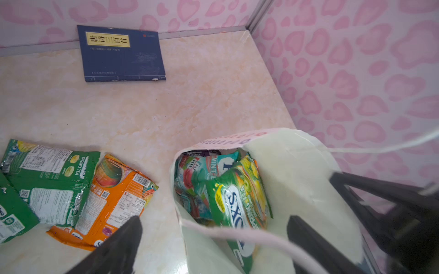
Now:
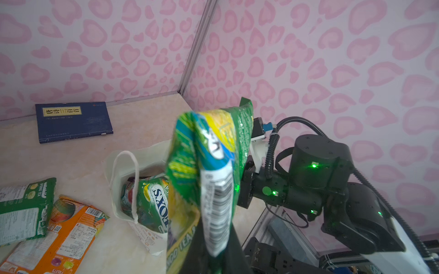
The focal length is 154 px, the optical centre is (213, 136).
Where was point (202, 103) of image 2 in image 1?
[279, 50]
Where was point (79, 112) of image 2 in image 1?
[128, 44]
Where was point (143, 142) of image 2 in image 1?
[200, 98]
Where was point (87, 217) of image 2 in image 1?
[135, 186]
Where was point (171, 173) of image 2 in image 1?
moved
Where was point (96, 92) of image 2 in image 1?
[147, 15]
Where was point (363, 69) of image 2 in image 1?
out of view
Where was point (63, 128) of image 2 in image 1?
[109, 64]
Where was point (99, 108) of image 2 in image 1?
[150, 40]
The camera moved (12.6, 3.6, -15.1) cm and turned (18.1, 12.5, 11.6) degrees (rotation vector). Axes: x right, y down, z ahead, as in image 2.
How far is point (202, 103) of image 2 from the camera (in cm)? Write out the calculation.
Match in image 1: (279, 50)
Lens distortion: small, but non-square pixels can throw off triangulation
Estimated depth ~ 85.4 cm
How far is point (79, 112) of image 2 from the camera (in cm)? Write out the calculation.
Match in image 1: (128, 44)
Lens distortion: small, but non-square pixels can throw off triangulation
Estimated depth ~ 53.7 cm
